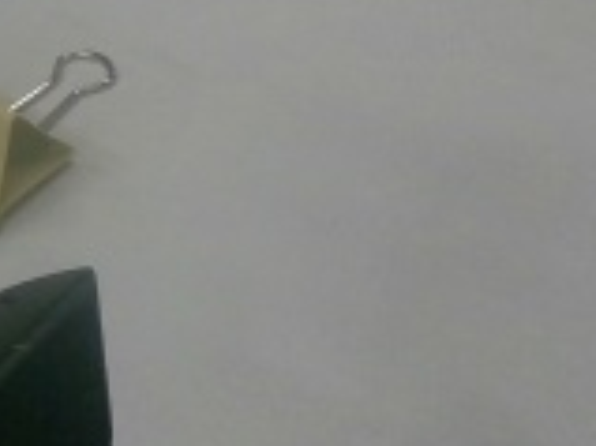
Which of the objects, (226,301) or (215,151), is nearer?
(226,301)

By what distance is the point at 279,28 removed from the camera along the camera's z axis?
21.4 cm

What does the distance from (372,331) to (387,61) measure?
7.5 cm

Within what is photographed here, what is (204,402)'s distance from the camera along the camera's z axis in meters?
0.152

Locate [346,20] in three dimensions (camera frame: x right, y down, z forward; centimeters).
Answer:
(1.3, -5.2, 21.2)

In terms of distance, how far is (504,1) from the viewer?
0.684 ft

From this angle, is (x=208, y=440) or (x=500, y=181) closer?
(x=208, y=440)

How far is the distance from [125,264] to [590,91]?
0.365ft

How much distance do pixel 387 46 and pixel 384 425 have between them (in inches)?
3.96

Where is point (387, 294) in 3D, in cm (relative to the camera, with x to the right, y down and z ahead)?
(1.8, 1.4, 16.1)

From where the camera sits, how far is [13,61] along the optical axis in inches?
8.67

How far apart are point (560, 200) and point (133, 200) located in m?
0.093

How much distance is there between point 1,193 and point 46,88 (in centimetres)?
4.0

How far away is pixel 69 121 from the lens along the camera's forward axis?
0.204 m

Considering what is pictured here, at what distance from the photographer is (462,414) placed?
143 millimetres

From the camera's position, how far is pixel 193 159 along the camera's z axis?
190mm

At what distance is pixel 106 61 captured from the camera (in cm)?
21.5

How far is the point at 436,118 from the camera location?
0.188m

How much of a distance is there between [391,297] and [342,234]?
1.9 centimetres

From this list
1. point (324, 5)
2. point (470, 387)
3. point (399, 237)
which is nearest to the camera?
point (470, 387)

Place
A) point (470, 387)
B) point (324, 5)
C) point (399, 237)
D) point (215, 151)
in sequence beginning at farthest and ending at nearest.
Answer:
point (324, 5)
point (215, 151)
point (399, 237)
point (470, 387)

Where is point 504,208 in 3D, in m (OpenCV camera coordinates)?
(0.044, -0.003, 0.169)
